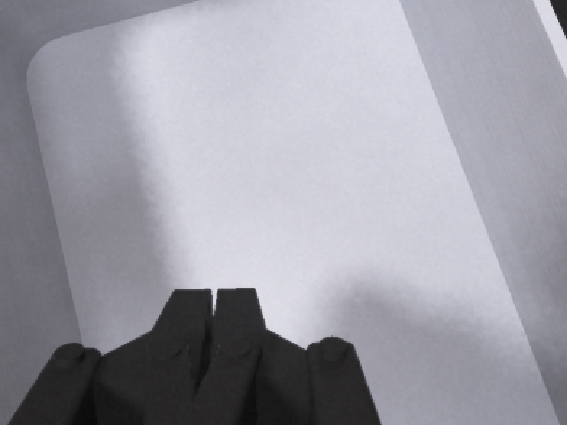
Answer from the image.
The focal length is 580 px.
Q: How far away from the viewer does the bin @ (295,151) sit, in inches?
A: 7.9 in
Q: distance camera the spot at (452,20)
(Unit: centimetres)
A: 17.6 cm
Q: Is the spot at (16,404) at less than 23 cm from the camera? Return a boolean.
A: true
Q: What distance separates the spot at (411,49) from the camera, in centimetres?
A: 20.9 cm
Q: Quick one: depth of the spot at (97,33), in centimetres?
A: 20.6 cm
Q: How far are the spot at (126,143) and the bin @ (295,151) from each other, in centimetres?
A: 5.9 cm
